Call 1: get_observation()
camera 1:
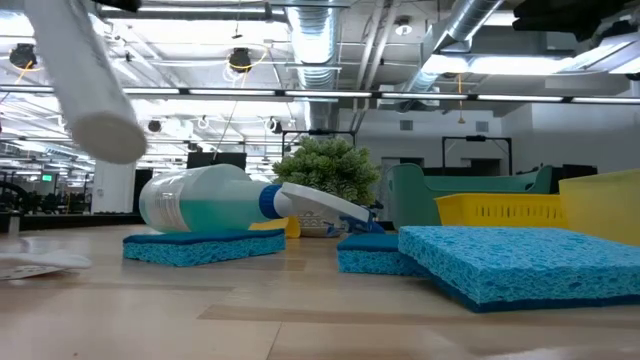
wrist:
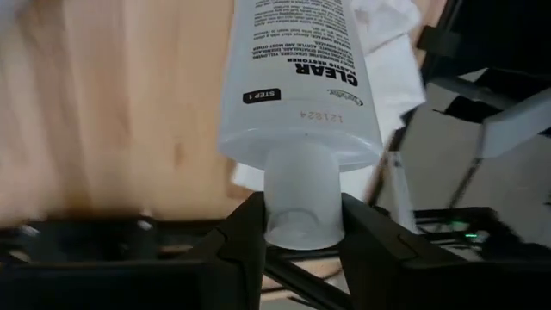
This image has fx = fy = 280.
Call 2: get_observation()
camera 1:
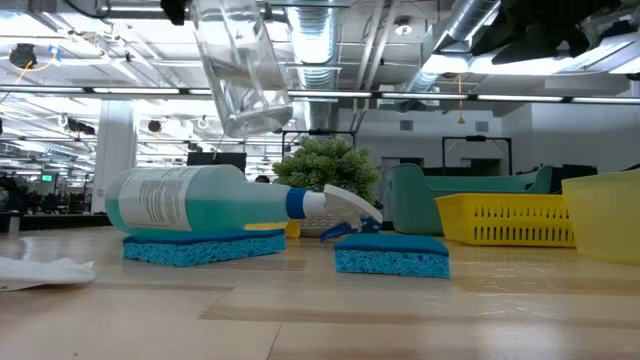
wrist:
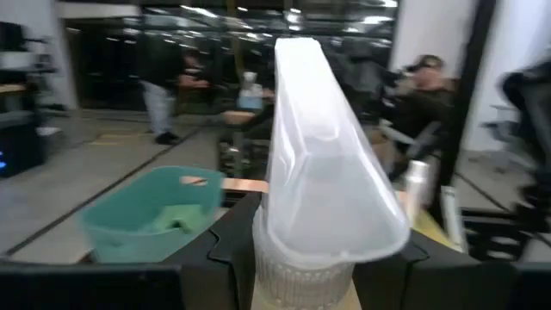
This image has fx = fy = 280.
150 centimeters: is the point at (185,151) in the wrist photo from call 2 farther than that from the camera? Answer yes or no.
yes
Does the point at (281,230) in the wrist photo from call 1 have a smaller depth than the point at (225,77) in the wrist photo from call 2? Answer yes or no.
yes
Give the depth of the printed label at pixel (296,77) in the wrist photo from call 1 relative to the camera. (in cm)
~10.3 centimeters
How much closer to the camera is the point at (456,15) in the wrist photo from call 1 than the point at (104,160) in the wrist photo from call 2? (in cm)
308.4 centimeters
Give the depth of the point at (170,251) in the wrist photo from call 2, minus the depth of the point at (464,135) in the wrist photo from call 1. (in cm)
-105.5 centimeters
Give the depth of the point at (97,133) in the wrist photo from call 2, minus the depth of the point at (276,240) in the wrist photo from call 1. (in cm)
432.1 centimeters
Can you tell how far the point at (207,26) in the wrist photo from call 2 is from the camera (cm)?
~461.1 centimeters
